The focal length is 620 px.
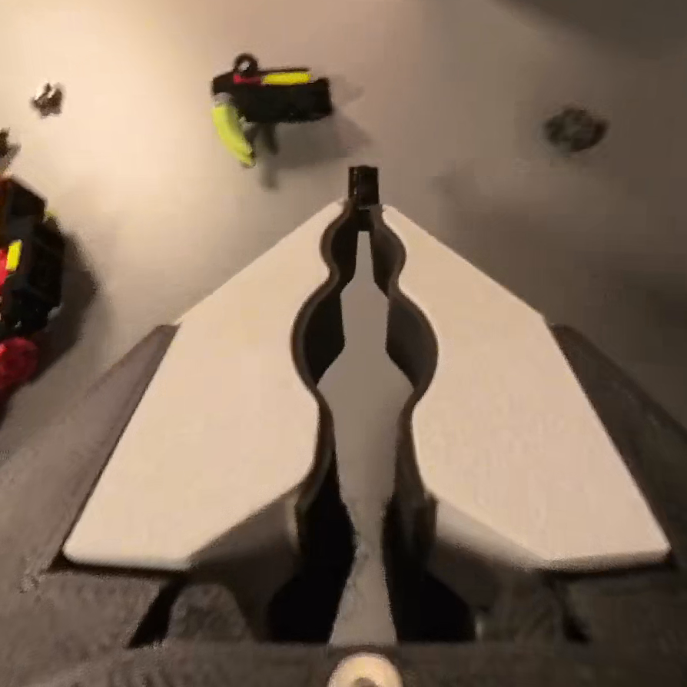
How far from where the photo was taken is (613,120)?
0.185 meters

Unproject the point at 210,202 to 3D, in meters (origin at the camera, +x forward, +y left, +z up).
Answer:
(0.204, 0.044, 0.049)

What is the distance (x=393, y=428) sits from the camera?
0.167 meters

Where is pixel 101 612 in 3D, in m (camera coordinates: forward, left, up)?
(0.064, 0.023, -0.025)

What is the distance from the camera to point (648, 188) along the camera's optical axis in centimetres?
17.5

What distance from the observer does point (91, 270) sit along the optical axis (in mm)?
204

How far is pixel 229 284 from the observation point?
10.6 cm

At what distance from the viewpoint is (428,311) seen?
0.099 meters

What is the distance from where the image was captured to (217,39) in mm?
232

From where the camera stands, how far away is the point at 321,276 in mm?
106

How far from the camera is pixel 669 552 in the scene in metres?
0.067
